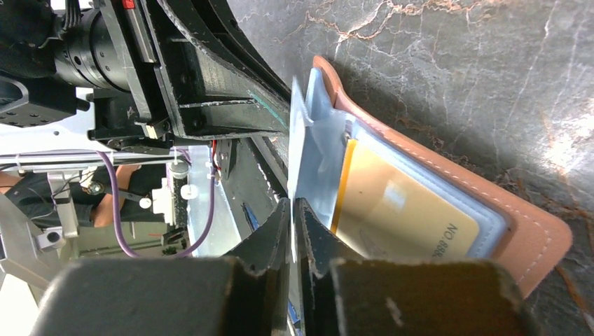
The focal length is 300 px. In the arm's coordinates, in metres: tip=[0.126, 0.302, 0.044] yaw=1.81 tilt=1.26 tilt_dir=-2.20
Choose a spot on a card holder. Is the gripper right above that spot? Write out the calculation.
Card holder: pixel (518, 231)
Where the gripper would land: (354, 198)
Gap right in the picture ≈ 0.091 m
Gap up in the picture ≈ 0.007 m (measured parallel to the ground, though from here the point appears below the landing spot)
Picture right, in the arm's axes = (cos(yaw), sin(yaw)) = (cos(1.81), sin(1.81)) = (-0.237, 0.972)
Picture up, in the arm's axes = (-sin(yaw), cos(yaw)) = (-0.972, -0.237)
Move = gap right · picture right + gap up · picture up = 0.091 · (-0.237, 0.972) + 0.007 · (-0.972, -0.237) = (-0.028, 0.087) m
Goal = tip + move = (0.126, 0.302) + (-0.028, 0.087) = (0.098, 0.389) m
Distance to move = √((-0.028)² + 0.087²) = 0.091 m
Lined up (within 0.02 m)? 0.091 ≥ 0.02, so no
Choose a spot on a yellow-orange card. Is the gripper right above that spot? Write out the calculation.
Yellow-orange card: pixel (403, 213)
Where the gripper would land: (354, 198)
Gap right in the picture ≈ 0.058 m
Gap up in the picture ≈ 0.005 m (measured parallel to the ground, though from here the point appears below the landing spot)
Picture right, in the arm's axes = (cos(yaw), sin(yaw)) = (cos(1.81), sin(1.81)) = (-0.237, 0.972)
Picture up, in the arm's axes = (-sin(yaw), cos(yaw)) = (-0.972, -0.237)
Move = gap right · picture right + gap up · picture up = 0.058 · (-0.237, 0.972) + 0.005 · (-0.972, -0.237) = (-0.019, 0.055) m
Goal = tip + move = (0.126, 0.302) + (-0.019, 0.055) = (0.107, 0.357) m
Distance to move = √((-0.019)² + 0.055²) = 0.058 m
Lined up (within 0.02 m)? 0.058 ≥ 0.02, so no
